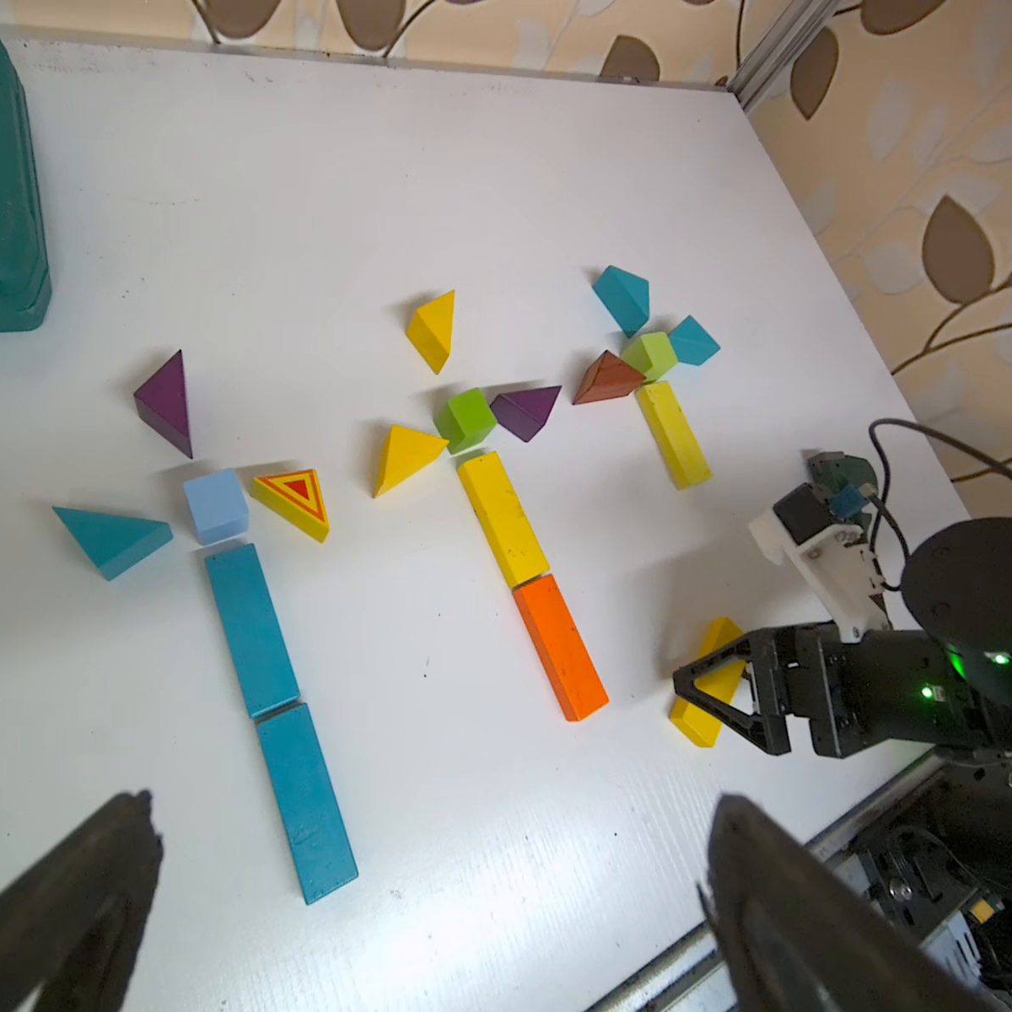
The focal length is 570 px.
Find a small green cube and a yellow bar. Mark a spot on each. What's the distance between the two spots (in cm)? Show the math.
Small green cube: at (464, 423), depth ≈ 39.6 cm
Yellow bar: at (497, 508), depth ≈ 40.1 cm
Gap in the image plane ≈ 6.1 cm
Depth gap = 40.1 − 39.6 = 0.5 cm
Straight-line distance = √(gap in the image plane² + depth gap²) = √(6.1² + 0.5²) = 6.1 cm
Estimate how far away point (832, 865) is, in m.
0.407
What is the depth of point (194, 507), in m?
0.320
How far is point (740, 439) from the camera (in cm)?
52.3
